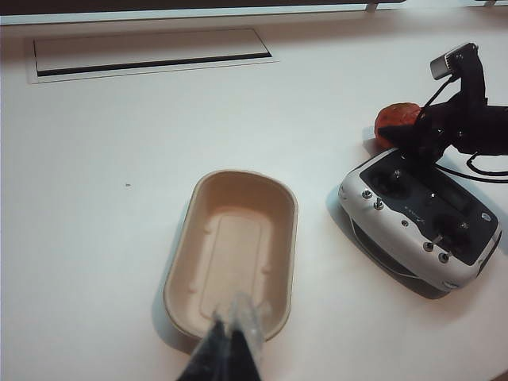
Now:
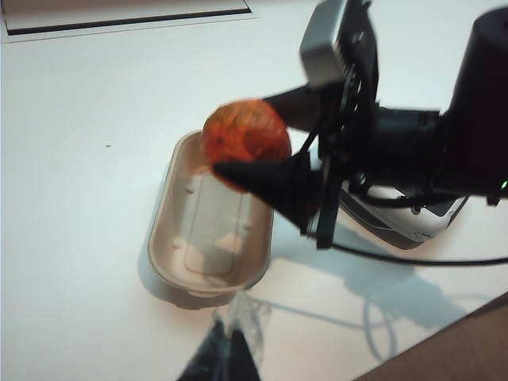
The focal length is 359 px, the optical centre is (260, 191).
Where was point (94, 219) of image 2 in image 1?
[110, 260]
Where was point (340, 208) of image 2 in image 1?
[363, 252]
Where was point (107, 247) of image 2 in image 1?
[121, 290]
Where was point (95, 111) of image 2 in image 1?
[116, 150]
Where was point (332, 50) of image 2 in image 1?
moved
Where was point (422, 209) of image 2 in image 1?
[450, 258]
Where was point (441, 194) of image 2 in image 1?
moved
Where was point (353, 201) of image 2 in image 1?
[376, 246]
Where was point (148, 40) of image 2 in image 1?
[170, 82]
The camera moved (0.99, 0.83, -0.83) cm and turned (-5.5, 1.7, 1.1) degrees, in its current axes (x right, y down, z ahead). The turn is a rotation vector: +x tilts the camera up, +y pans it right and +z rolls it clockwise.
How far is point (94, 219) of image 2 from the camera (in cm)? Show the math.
Match in image 1: (110, 260)
Lens distortion: small
Without the rotation = (110, 260) rotated by (5.5, -1.7, -1.1) degrees = (101, 228)
Shift in y = 228 − 219 = 9 px, too small to triangulate
Depth ≈ 37.6 cm
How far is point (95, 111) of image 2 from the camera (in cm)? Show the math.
Match in image 1: (116, 150)
Lens distortion: small
Without the rotation = (116, 150) rotated by (5.5, -1.7, -1.1) degrees = (100, 117)
Shift in y = 117 − 111 = 6 px, too small to triangulate
Depth ≈ 45.1 cm
